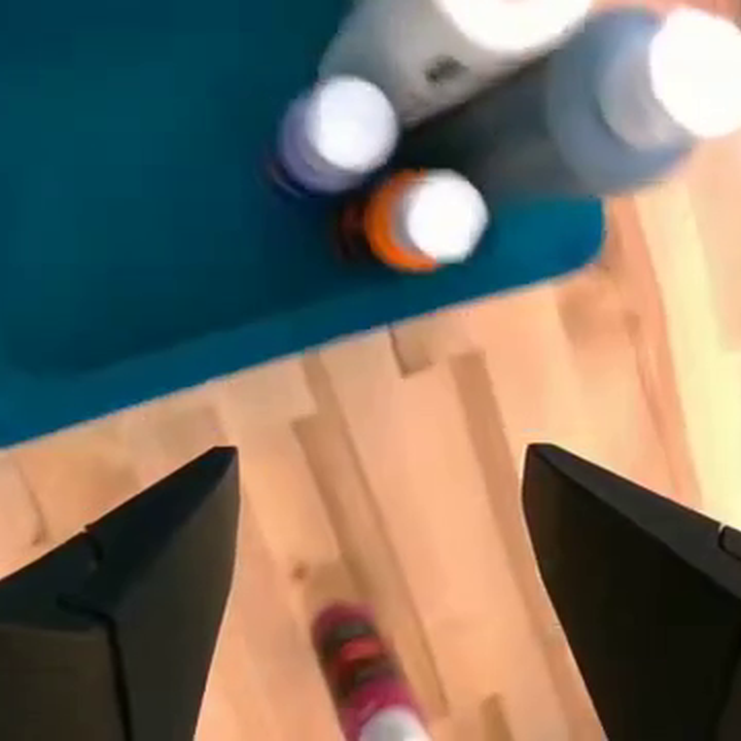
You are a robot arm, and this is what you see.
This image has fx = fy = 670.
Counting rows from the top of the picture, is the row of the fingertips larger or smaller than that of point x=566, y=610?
smaller
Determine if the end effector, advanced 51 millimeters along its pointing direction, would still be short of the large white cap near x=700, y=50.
yes
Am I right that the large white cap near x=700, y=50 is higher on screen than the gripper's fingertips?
yes
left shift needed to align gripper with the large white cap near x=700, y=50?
no
